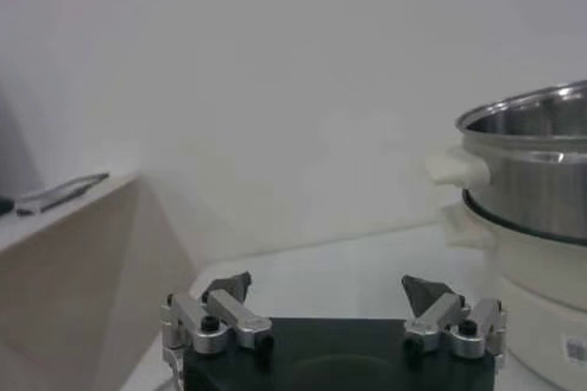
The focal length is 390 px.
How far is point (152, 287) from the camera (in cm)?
77.8
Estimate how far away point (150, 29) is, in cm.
64.7
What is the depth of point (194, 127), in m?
0.684
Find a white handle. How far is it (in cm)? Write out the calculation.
Location: (458, 168)
Opposite edges: (427, 167), (487, 167)
Apparent span = 487 - 427 = 60 px
Physical span: about 5.0 cm
Distance = focal length * physical span / apparent span = 390 * 5.0 / 60 = 32.5 cm
